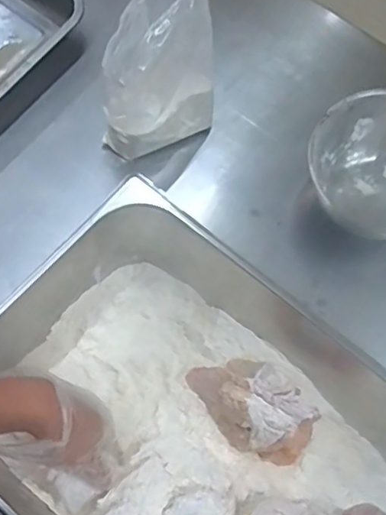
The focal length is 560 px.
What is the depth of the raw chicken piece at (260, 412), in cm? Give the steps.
Opposite edges: (194, 368), (291, 465)
True size ≈ 14.3 cm
Size in the image = sqrt((291 - 194)^2 + (465 - 368)^2) = 137 px
Distance from the camera = focal length * true size / size in the image = 560 * 14.3 / 137 = 58.5 cm
